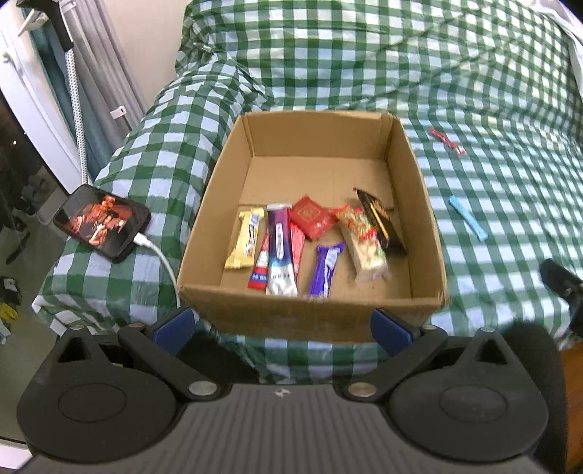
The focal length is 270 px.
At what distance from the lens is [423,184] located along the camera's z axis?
0.304m

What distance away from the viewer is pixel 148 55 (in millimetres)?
703

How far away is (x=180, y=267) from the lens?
0.890 feet

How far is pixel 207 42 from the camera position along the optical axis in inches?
21.43

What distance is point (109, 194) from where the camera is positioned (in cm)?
29.4

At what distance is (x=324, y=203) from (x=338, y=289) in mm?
153

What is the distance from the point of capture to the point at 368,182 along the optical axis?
447 mm

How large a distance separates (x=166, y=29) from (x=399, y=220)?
2.986ft

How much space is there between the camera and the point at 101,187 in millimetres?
313

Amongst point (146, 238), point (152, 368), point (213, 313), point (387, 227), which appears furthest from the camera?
point (387, 227)

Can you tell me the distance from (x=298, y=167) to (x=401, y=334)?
0.424m

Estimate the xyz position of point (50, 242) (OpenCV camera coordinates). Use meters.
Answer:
(-1.096, -0.003, 0.920)

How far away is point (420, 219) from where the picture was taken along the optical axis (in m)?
0.306

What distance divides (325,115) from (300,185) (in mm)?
131

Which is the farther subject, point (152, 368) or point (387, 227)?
point (387, 227)

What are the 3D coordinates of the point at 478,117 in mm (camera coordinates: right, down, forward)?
(548, -355, 555)

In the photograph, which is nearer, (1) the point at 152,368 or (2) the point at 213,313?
(1) the point at 152,368

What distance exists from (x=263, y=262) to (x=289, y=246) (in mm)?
41

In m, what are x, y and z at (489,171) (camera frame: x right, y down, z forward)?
(0.466, -0.164, 0.468)

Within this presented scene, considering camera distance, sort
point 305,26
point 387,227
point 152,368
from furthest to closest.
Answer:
point 305,26 → point 387,227 → point 152,368

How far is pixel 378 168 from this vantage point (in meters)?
0.463

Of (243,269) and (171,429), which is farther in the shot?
(243,269)

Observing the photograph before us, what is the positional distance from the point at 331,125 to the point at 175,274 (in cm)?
34.9
